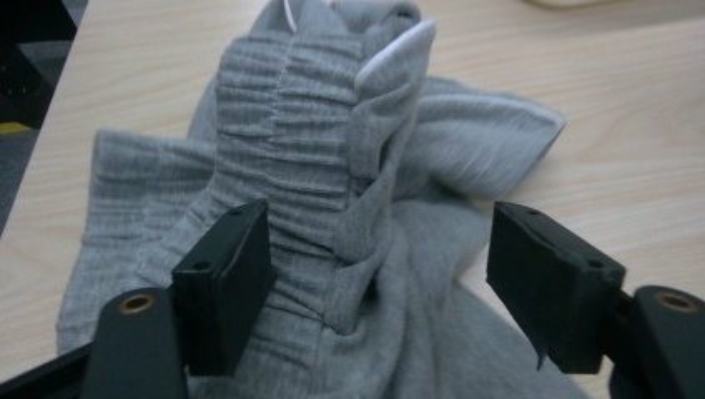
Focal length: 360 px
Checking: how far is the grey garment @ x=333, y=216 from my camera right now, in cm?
Around 10.6 cm.
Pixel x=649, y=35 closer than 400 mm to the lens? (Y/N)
Y.
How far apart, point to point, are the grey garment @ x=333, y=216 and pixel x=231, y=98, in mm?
Around 47 mm.
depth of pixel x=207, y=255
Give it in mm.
Around 71 mm.
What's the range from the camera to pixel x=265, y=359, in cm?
Around 8.7 cm.
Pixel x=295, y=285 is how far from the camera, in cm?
Around 9.4 cm.
